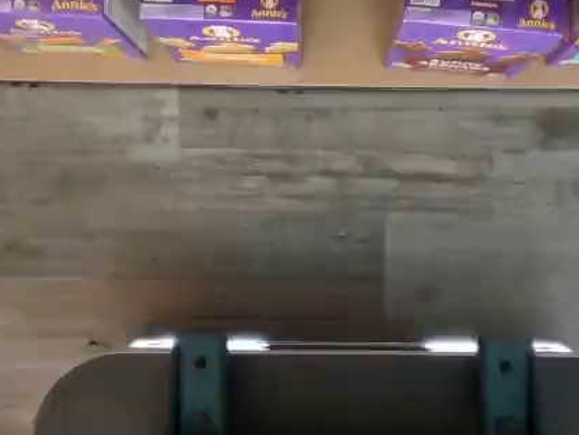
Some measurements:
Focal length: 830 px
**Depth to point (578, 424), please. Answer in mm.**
The camera is 641 mm from point (578, 424).

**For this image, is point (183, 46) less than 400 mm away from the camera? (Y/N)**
N

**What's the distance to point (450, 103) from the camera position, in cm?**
I'd estimate 98.4 cm.

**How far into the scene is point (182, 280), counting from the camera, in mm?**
995 mm or so.

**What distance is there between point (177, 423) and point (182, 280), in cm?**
Approximately 36.5 cm.

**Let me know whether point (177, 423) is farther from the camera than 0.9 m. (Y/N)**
N

